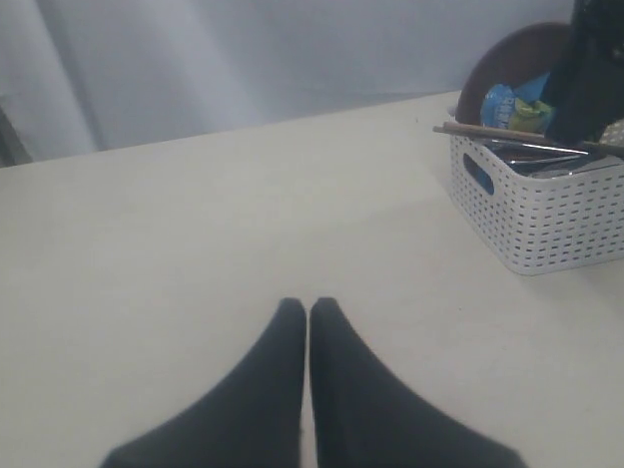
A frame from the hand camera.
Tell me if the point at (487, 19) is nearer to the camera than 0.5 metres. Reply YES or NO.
NO

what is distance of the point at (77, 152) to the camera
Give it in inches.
roughly 27.2 inches

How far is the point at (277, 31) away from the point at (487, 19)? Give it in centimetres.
roughly 30.0 centimetres

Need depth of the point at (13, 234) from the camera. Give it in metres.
roughly 0.494 metres

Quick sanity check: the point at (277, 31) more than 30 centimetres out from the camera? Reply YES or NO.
YES

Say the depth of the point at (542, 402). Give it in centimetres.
roughly 28.7 centimetres

